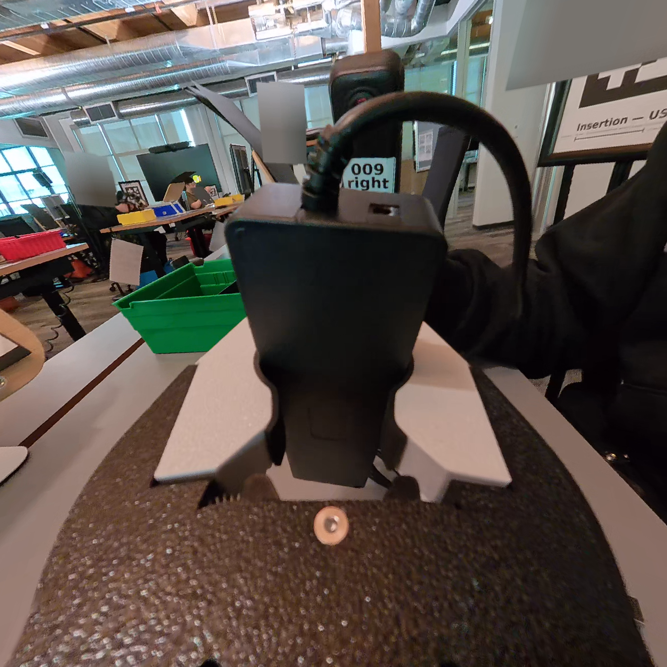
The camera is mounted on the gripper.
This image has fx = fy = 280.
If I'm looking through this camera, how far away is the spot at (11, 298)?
Roughly 360.8 centimeters.

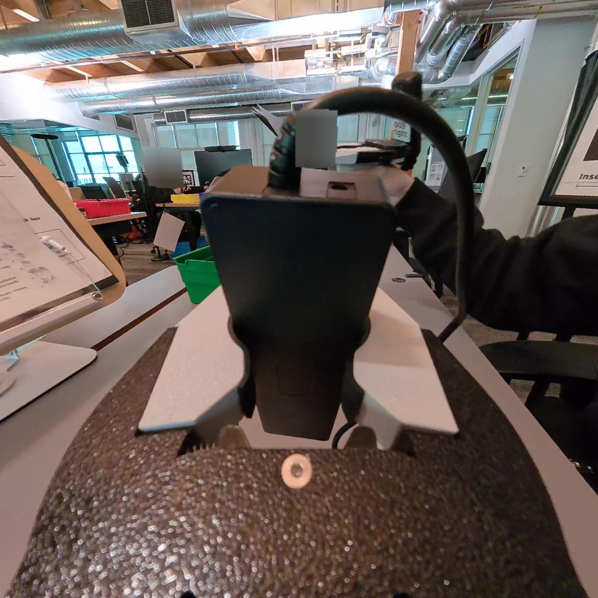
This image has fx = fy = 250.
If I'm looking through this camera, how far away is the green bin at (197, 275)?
Roughly 50.1 centimeters.

